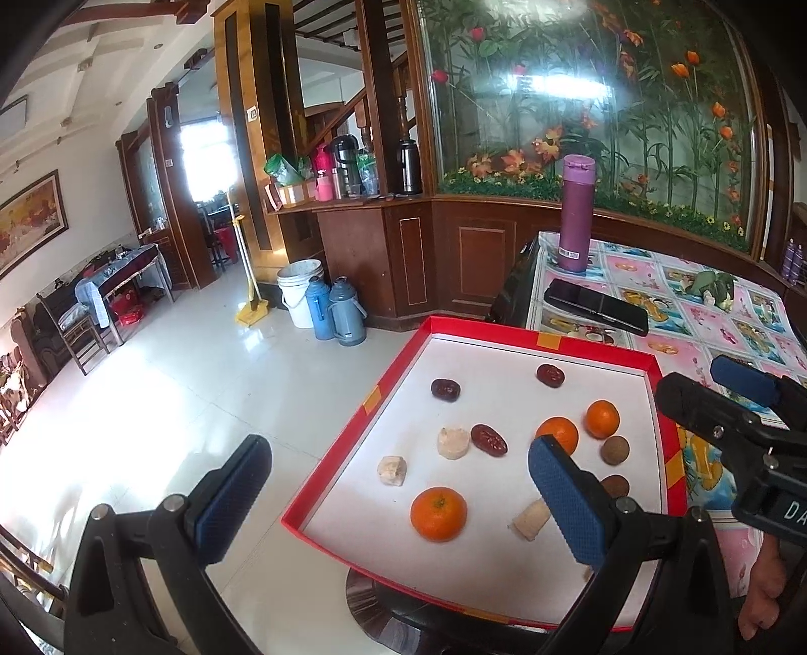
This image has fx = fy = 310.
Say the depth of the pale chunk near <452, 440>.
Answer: 219 mm
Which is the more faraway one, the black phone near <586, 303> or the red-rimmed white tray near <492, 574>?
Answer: the black phone
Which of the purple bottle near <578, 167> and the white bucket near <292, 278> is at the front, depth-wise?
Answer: the purple bottle
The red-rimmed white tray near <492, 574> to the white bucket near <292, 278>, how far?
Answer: 1801 mm
